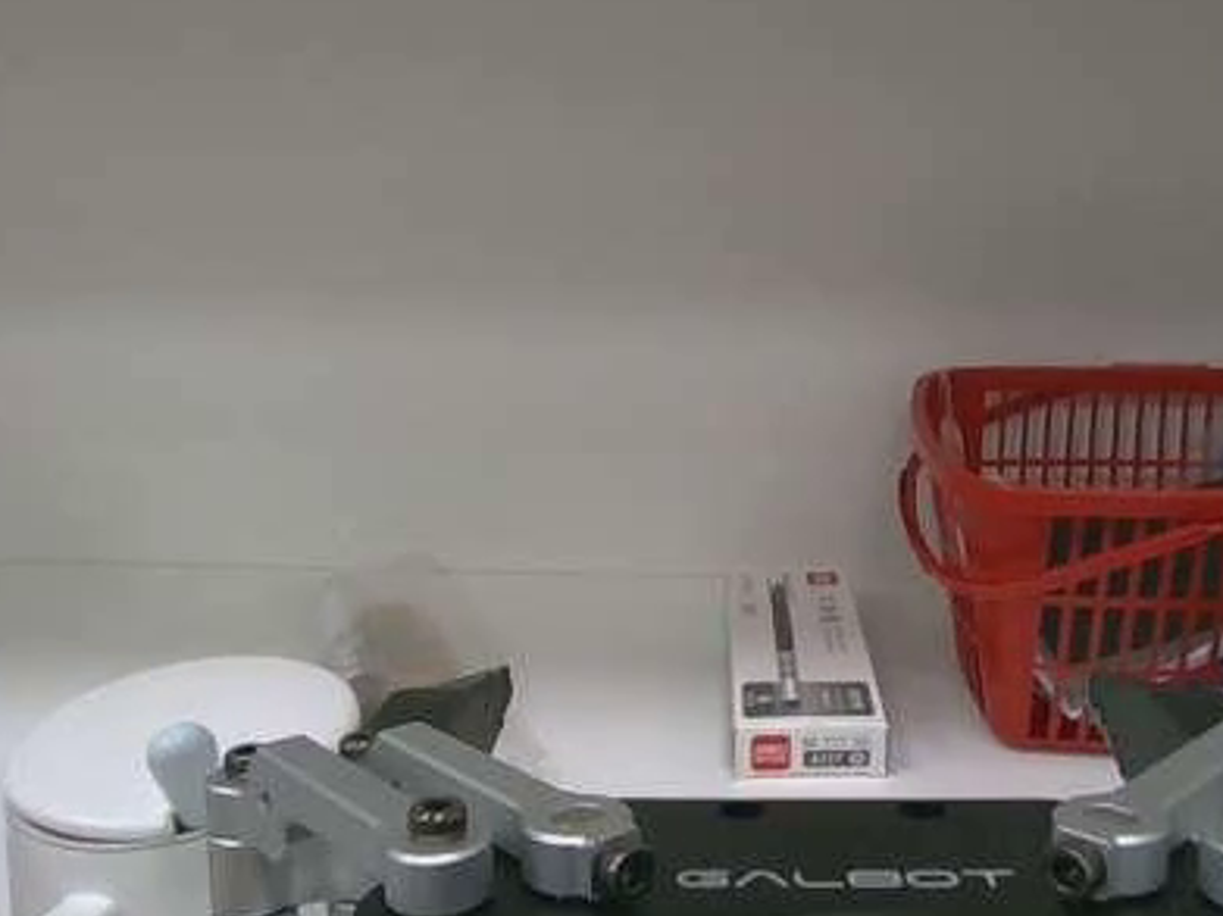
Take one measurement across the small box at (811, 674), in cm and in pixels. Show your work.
Physical size: about 5.6 cm
Endpoints: (733, 678), (870, 672)
Size in pixels = sqrt((870 - 733)^2 + (678 - 672)^2) = 137 px
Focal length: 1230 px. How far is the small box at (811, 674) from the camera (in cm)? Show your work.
Depth = focal length * physical size / size in pixels = 1230 * 5.6 / 137 = 50.3 cm
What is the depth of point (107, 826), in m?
0.28
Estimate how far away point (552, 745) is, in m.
0.49
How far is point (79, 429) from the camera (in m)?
0.64
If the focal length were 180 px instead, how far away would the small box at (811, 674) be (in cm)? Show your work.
Depth = focal length * physical size / size in pixels = 180 * 5.6 / 137 = 7.4 cm
